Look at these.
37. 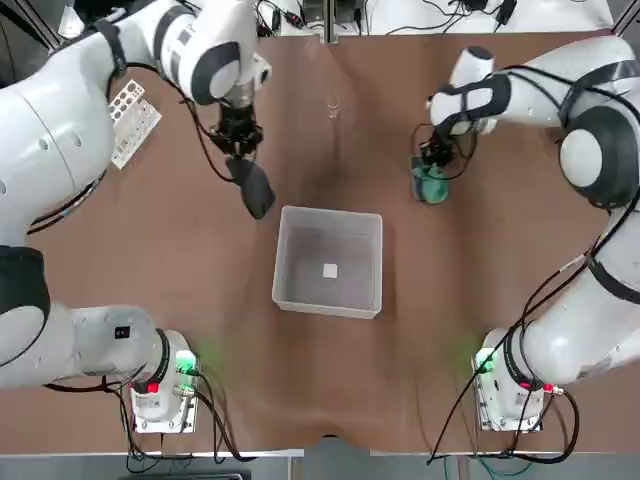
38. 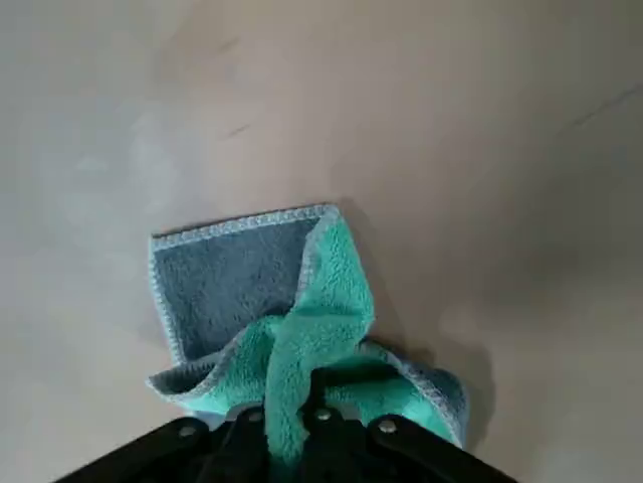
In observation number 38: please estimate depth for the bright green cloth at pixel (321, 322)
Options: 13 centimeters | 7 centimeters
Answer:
13 centimeters
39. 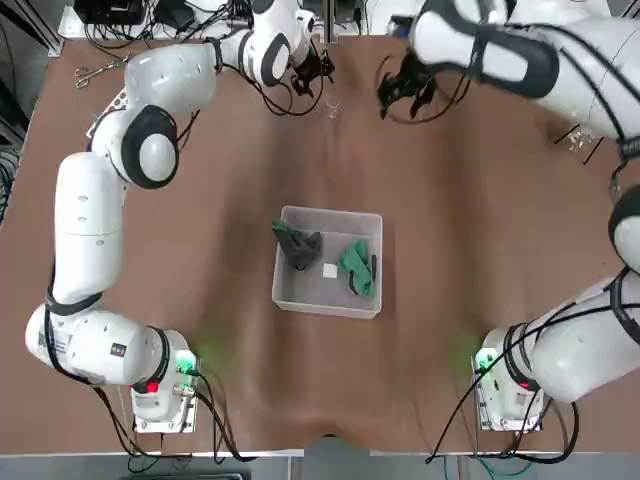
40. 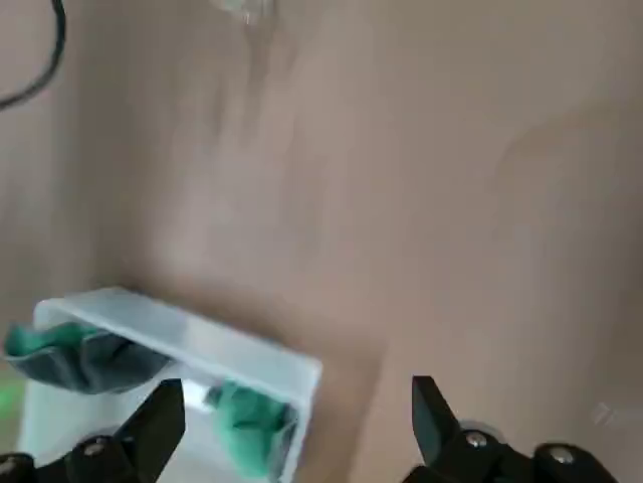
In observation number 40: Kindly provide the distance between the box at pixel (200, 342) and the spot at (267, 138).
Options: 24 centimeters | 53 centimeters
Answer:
24 centimeters
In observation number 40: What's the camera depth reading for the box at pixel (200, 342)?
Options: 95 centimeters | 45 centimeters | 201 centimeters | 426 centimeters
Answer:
45 centimeters
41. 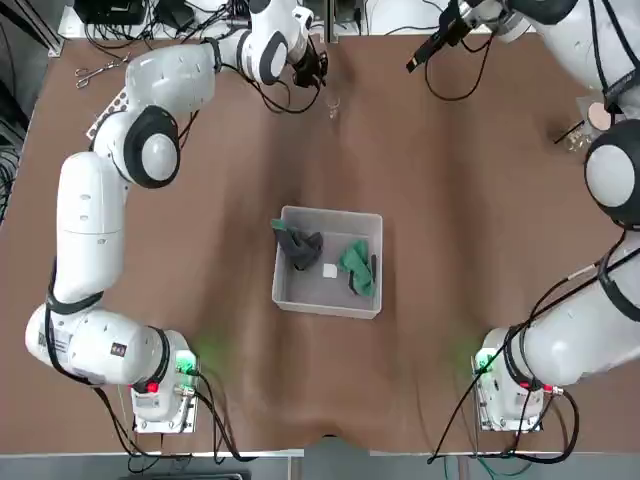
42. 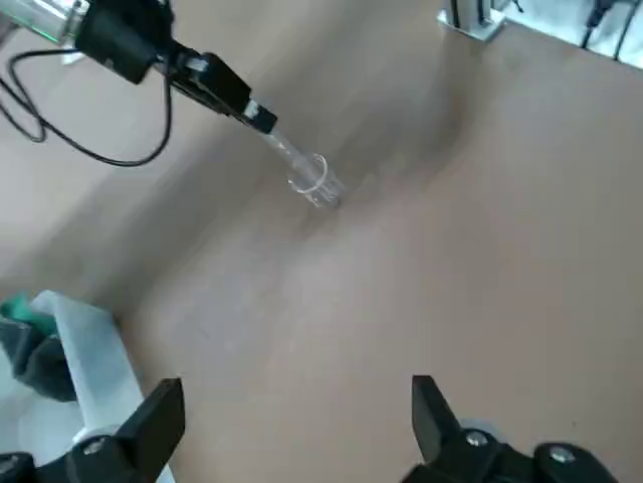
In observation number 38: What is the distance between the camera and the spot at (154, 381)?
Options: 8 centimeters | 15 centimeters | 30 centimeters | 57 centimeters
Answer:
15 centimeters
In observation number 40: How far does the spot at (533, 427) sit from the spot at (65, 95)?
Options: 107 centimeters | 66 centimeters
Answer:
66 centimeters
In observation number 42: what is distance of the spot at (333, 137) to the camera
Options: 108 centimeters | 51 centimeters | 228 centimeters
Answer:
51 centimeters
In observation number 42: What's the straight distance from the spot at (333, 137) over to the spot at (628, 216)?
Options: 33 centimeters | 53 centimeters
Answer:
33 centimeters
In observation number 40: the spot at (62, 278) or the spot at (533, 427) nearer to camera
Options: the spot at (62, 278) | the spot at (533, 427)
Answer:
the spot at (533, 427)
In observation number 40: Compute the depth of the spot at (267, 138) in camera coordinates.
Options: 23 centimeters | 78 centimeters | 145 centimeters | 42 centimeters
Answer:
42 centimeters
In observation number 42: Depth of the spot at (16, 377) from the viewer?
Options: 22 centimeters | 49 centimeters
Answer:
49 centimeters
